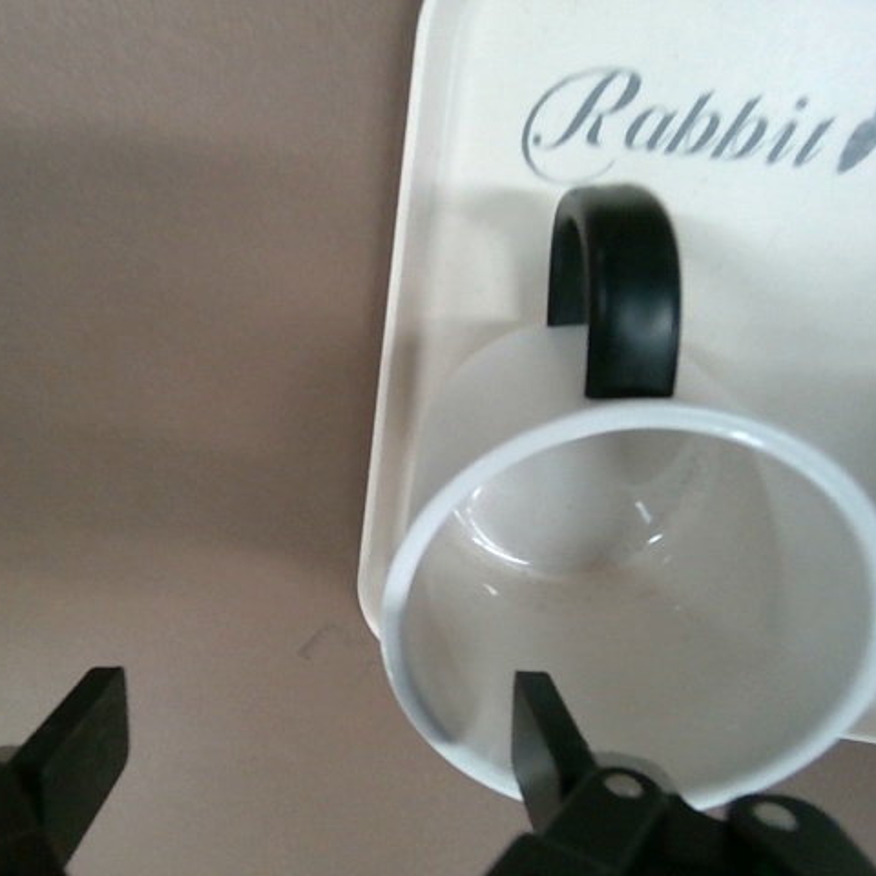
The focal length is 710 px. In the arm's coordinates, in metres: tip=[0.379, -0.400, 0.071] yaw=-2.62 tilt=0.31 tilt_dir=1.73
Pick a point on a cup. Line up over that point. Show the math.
Cup: pixel (668, 555)
Where the gripper would land: (354, 562)
Offset right in the image ~ 0.096 m
Offset up in the image ~ 0.007 m
Image right, in the arm's axes = (cos(yaw), sin(yaw)) = (cos(-2.62), sin(-2.62)) = (-0.867, -0.498)
Image up, in the arm's axes = (-sin(yaw), cos(yaw)) = (0.498, -0.867)
Move = offset right * image right + offset up * image up = 0.096 * (-0.867, -0.498) + 0.007 * (0.498, -0.867) = (-0.080, -0.054) m
New position = tip + move = (0.379, -0.400) + (-0.080, -0.054) = (0.299, -0.454) m
Length of the move = sqrt((-0.080)**2 + (-0.054)**2) = 0.097 m
Lined up before the move (within 0.02 m)? 0.097 >= 0.02, so no
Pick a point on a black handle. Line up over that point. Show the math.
Black handle: pixel (615, 278)
Where the gripper would land: (354, 562)
Offset right in the image ~ 0.056 m
Offset up in the image ~ 0.099 m
Image right, in the arm's axes = (cos(yaw), sin(yaw)) = (cos(-2.62), sin(-2.62)) = (-0.867, -0.498)
Image up, in the arm's axes = (-sin(yaw), cos(yaw)) = (0.498, -0.867)
Move = offset right * image right + offset up * image up = 0.056 * (-0.867, -0.498) + 0.099 * (0.498, -0.867) = (0.001, -0.114) m
New position = tip + move = (0.379, -0.400) + (0.001, -0.114) = (0.380, -0.514) m
Length of the move = sqrt(0.001**2 + (-0.114)**2) = 0.114 m
Lined up before the move (within 0.02 m)? 0.114 >= 0.02, so no
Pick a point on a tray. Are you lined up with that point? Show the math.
Tray: pixel (782, 123)
Where the gripper would land: (354, 562)
Offset right in the image ~ 0.108 m
Offset up in the image ~ 0.127 m
Image right, in the arm's axes = (cos(yaw), sin(yaw)) = (cos(-2.62), sin(-2.62)) = (-0.867, -0.498)
Image up, in the arm's axes = (-sin(yaw), cos(yaw)) = (0.498, -0.867)
Move = offset right * image right + offset up * image up = 0.108 * (-0.867, -0.498) + 0.127 * (0.498, -0.867) = (-0.030, -0.164) m
New position = tip + move = (0.379, -0.400) + (-0.030, -0.164) = (0.349, -0.564) m
Length of the move = sqrt((-0.030)**2 + (-0.164)**2) = 0.167 m
Lined up (within 0.02 m)? 0.167 >= 0.02, so no
